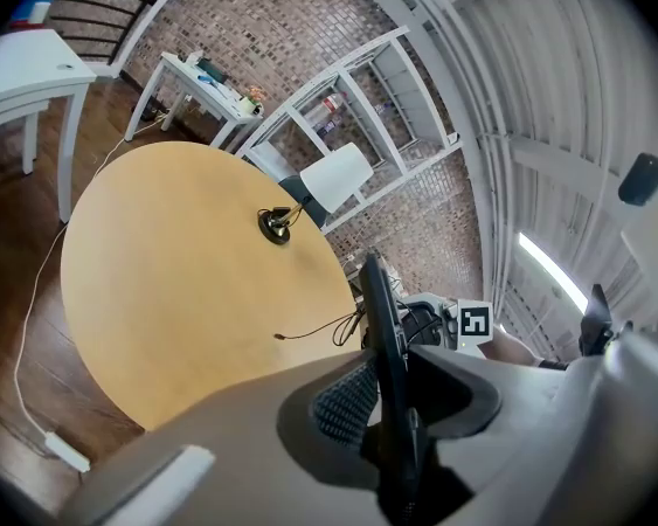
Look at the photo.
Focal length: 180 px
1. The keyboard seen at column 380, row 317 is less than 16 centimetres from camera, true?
Yes.
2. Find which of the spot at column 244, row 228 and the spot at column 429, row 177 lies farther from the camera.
The spot at column 429, row 177.
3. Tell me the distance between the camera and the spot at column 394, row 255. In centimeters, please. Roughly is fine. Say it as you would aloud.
Two hundred sixty-seven centimetres.
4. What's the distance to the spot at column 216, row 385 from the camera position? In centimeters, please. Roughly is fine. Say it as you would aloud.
Twenty-three centimetres.
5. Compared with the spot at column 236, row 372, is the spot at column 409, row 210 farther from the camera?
Yes.
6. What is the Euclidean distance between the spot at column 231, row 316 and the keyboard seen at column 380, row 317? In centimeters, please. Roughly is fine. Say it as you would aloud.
Thirty-four centimetres.
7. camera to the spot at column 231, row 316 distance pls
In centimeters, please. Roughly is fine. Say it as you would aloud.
Thirty-three centimetres.
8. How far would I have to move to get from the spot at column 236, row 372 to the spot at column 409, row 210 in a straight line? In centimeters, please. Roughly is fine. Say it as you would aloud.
Two hundred forty-six centimetres.
